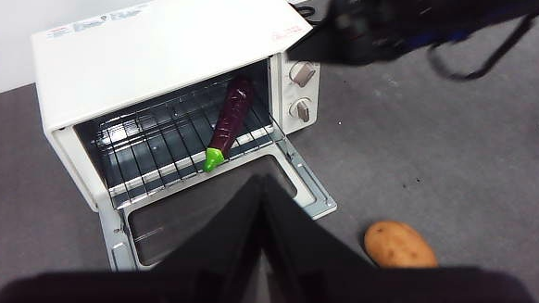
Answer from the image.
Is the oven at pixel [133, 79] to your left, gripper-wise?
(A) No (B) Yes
(B)
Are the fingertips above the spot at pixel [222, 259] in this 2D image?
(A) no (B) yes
(B)
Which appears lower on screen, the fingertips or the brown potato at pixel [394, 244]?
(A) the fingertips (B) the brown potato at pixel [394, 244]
(B)
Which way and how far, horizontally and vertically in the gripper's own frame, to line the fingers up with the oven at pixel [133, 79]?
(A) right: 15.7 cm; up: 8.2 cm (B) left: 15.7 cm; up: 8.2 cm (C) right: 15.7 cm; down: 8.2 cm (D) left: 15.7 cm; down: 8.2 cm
(D)
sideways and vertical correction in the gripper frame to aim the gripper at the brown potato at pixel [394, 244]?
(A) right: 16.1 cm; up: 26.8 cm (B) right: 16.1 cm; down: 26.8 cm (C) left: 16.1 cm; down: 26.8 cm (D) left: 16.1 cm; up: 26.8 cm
(B)
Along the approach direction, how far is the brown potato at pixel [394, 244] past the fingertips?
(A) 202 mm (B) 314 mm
(B)
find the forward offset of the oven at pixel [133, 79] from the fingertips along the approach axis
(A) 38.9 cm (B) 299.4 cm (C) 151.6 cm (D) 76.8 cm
(A)
